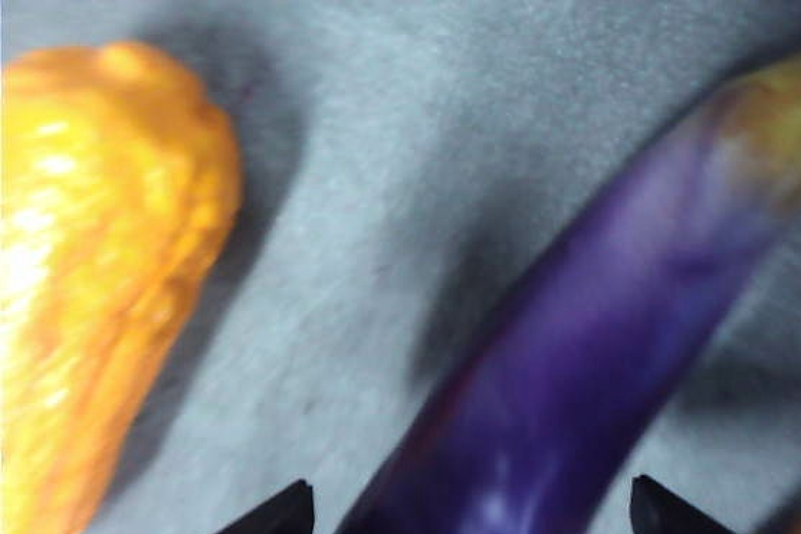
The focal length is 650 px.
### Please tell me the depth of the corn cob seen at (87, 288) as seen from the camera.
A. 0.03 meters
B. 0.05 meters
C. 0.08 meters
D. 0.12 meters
D

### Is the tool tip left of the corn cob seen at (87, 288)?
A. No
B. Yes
A

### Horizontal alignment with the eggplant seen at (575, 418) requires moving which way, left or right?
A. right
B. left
A

